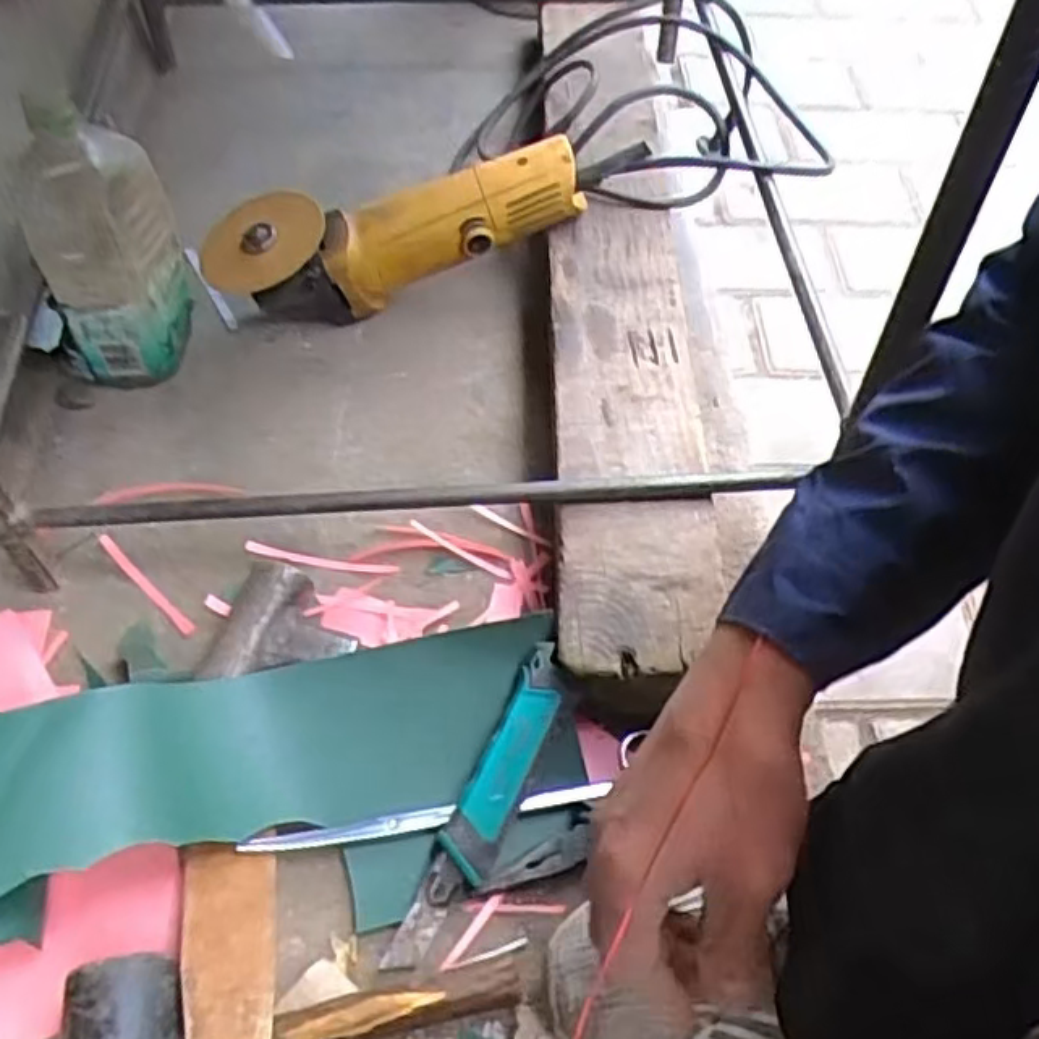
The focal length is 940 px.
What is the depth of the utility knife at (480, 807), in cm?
50.3
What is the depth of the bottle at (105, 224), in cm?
63.6
